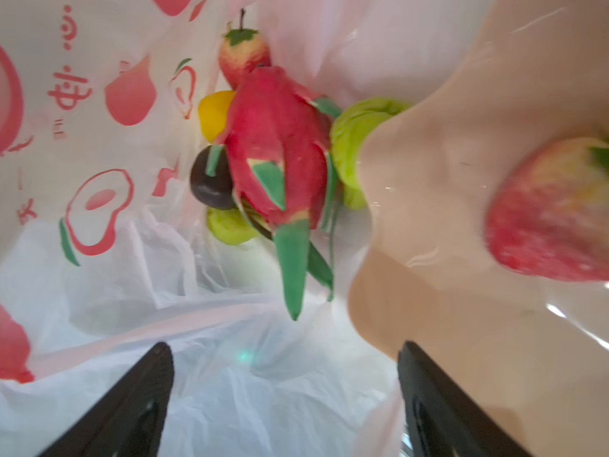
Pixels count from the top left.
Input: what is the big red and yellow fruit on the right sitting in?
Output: a beige bowl-like container
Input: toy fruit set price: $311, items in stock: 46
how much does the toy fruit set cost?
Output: the toy fruit set costs $311.
Input: How far ahead of the fingertips is the small strawberry at (242,57), measured along the gripper's pointing direction? Reply in plain English.
Output: The small strawberry at (242,57): 25.6 cm.
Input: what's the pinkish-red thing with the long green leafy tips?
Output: a dragon fruit
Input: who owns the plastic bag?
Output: can't tell from the photo
